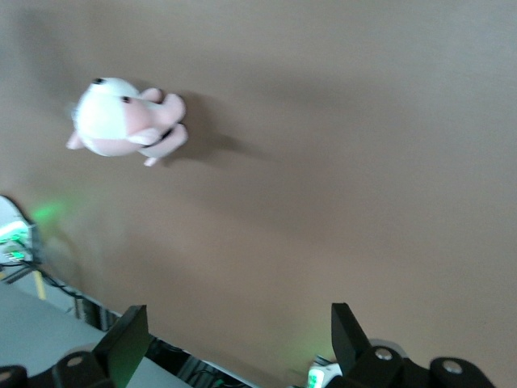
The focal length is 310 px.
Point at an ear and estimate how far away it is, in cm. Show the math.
Location: (146, 137)
Opposite edges: (135, 142), (158, 131)
Size in the image = sqrt((158 - 135)^2 + (142 - 131)^2) = 25 px
Actual size: about 3.7 cm
Depth = focal length * actual size / size in the image = 310 * 3.7 / 25 = 45.9 cm
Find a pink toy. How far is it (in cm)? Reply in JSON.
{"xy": [119, 120], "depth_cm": 44.3}
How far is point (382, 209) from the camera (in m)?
0.493
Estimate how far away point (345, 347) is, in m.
0.124
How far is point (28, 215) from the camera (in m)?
0.901
